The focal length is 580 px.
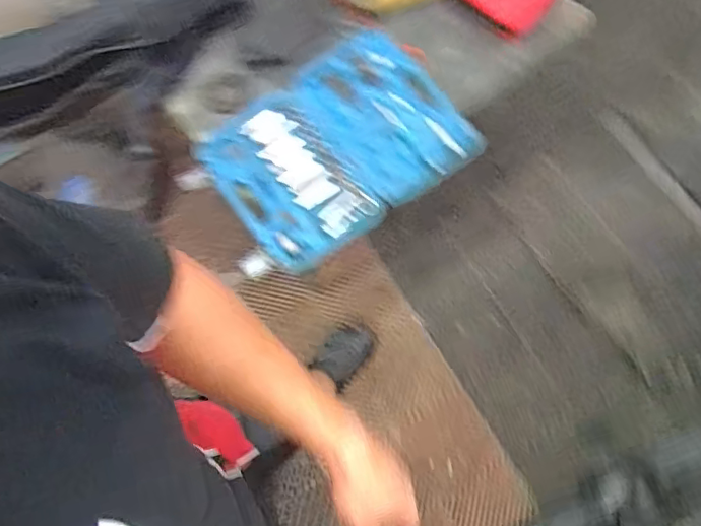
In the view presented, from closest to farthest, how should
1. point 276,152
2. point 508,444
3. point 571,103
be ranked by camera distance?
point 276,152 < point 508,444 < point 571,103

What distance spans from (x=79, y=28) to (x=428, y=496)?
1199mm

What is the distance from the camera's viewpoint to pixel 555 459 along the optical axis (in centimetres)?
135.8

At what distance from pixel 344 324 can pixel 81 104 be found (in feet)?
2.694

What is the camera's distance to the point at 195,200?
0.940 metres

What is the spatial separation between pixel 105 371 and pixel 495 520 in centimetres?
126.4

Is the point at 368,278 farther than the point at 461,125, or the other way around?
the point at 368,278

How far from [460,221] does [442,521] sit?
2.510 ft

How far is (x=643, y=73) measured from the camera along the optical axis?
186.6 cm

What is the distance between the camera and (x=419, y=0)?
1.041 m

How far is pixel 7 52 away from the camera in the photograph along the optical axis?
97.5cm

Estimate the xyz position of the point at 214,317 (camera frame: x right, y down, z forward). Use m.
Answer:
(-0.111, 0.044, 0.477)

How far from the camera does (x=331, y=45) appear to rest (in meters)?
1.011

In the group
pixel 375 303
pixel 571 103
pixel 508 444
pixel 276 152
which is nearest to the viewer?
pixel 276 152

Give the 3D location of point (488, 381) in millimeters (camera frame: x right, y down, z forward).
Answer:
(350, 301, 1484)

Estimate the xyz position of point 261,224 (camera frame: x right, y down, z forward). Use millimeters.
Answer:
(-142, -61, 937)

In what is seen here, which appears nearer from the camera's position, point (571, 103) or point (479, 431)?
point (479, 431)

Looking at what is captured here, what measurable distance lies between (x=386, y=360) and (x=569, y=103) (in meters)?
1.122

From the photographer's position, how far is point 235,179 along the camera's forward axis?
3.122ft

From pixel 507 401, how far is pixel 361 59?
0.908 m

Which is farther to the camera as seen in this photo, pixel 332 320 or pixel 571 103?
pixel 571 103

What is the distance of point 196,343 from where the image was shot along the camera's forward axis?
1.512 ft

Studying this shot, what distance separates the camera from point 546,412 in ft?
4.676
